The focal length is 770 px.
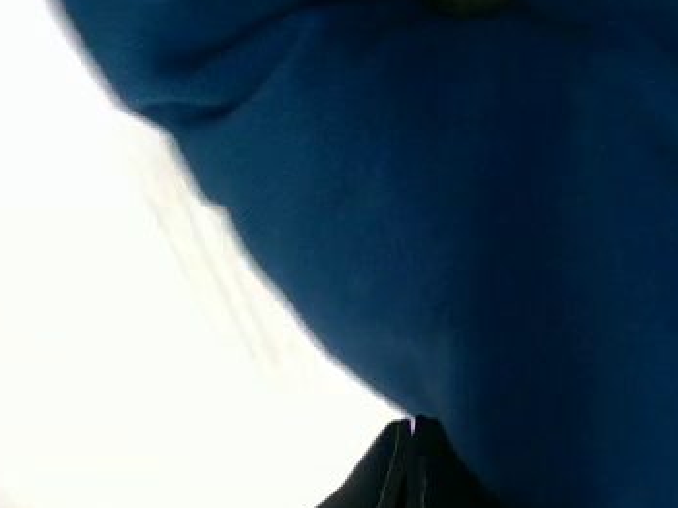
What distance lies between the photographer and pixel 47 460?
0.721 ft

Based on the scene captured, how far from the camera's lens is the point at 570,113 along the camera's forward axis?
0.376ft

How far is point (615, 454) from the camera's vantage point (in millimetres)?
112

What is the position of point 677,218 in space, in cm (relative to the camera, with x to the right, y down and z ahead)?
(5.0, -0.6, 11.0)

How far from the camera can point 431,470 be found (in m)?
0.111

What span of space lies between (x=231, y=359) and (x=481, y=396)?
0.082 metres

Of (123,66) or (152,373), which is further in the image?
(152,373)

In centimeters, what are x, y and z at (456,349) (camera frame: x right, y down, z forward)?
(1.9, 1.5, 11.9)

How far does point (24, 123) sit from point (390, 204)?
0.328 feet

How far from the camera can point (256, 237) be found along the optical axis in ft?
0.447

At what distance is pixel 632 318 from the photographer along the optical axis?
4.40 inches

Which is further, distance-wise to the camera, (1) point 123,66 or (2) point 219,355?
(2) point 219,355

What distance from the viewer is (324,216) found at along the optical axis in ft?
0.416

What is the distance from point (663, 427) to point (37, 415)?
168 millimetres

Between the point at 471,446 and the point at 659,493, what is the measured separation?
3.0 cm

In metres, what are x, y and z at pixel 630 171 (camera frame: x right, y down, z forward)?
(0.044, -0.012, 0.112)

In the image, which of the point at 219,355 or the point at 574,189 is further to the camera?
the point at 219,355

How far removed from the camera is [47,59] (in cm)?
17.4

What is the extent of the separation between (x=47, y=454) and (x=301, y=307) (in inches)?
4.72

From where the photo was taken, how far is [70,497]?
0.222m

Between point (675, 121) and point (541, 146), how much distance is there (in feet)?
0.065
